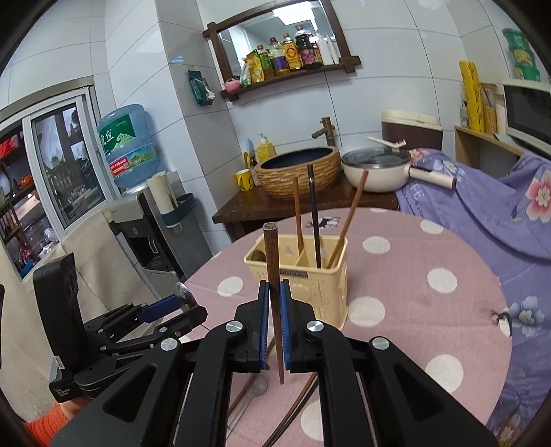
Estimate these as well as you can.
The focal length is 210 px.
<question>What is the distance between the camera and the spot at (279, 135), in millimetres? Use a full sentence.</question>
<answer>From the viewpoint of this photo, the spot at (279, 135) is 1112 millimetres away.</answer>
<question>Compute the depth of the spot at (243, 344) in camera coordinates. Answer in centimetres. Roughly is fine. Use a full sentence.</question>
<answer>Looking through the camera, the spot at (243, 344) is about 7 centimetres away.</answer>
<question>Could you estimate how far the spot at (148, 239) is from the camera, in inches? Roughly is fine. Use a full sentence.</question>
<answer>Along the camera's viewing axis, the spot at (148, 239) is 38 inches out.</answer>
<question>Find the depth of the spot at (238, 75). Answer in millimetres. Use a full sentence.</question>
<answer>The z-distance from the camera to the spot at (238, 75) is 976 millimetres.</answer>
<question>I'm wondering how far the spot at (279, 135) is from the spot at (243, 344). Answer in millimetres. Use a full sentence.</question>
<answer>A straight line from the spot at (243, 344) to the spot at (279, 135) would be 1194 millimetres long.</answer>
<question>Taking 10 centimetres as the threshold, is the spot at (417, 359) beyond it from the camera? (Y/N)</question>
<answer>Y</answer>
